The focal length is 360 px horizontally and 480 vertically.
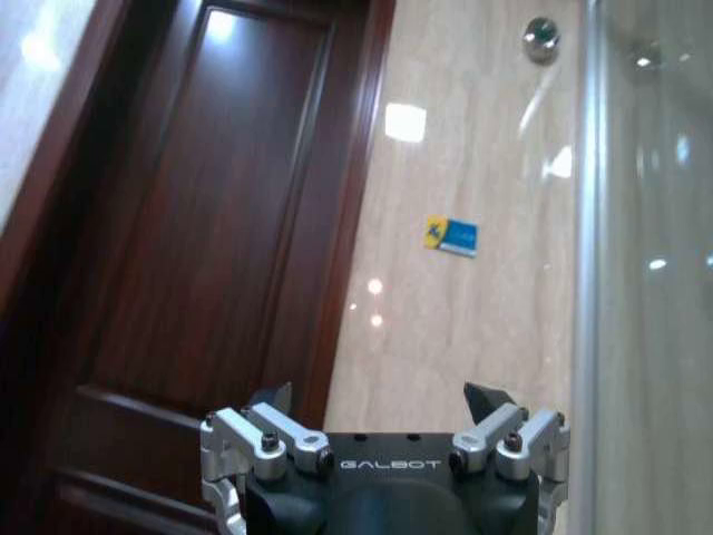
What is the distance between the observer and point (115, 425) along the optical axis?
861 millimetres

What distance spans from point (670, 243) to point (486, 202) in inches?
15.17

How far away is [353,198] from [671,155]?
0.740 meters

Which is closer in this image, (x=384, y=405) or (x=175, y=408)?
(x=384, y=405)

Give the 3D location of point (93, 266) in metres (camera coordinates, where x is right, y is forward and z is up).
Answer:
(-0.710, 0.956, 0.009)

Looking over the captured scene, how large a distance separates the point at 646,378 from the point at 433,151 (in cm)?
58.0

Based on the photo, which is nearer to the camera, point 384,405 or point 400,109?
point 384,405

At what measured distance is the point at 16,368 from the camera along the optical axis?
85.2 centimetres

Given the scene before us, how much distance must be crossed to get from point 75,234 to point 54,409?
0.335 metres

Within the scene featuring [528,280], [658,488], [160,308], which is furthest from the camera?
[160,308]

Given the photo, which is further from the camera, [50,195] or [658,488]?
[50,195]

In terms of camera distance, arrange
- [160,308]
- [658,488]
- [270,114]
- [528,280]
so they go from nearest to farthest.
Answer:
[658,488] < [528,280] < [160,308] < [270,114]

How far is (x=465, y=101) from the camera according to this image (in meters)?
0.941

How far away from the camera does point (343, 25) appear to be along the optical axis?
1.136 metres

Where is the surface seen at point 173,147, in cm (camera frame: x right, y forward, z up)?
(-54.0, 104.2, 26.7)

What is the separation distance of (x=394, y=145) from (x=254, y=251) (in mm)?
420

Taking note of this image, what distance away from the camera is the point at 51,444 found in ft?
2.792

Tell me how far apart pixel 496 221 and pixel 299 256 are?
19.55 inches

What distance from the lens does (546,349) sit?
2.537 ft

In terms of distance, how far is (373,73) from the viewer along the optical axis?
3.128ft

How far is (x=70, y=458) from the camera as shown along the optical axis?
0.844 meters

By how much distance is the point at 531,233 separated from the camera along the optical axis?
2.795ft

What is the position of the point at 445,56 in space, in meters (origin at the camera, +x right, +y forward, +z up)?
(0.226, 0.973, 0.433)
